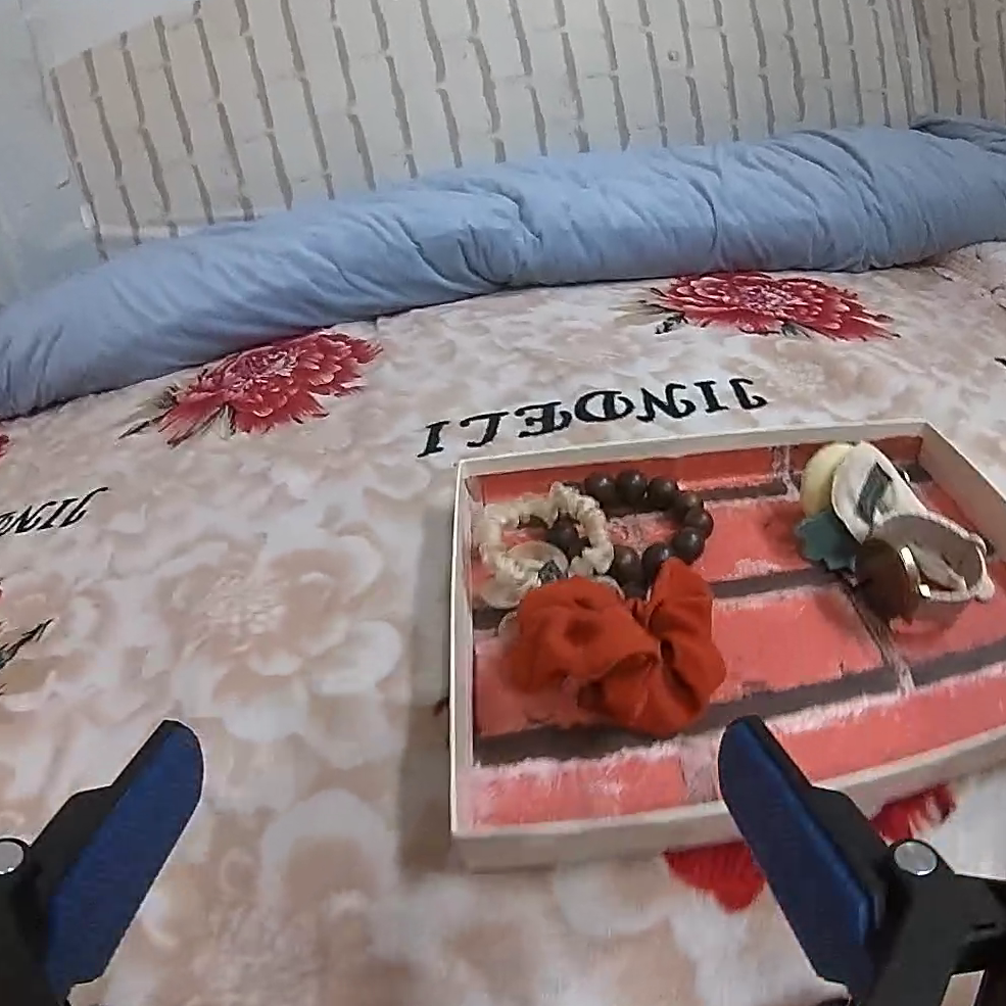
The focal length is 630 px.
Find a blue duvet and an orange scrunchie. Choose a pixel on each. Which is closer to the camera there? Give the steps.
Blue duvet: at (840, 200), depth ≈ 65.6 cm
Orange scrunchie: at (647, 662), depth ≈ 22.4 cm
Comparison: 22.4 < 65.6
Answer: orange scrunchie
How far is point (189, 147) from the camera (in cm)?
94.2
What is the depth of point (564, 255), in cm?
71.5
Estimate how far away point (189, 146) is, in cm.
94.0
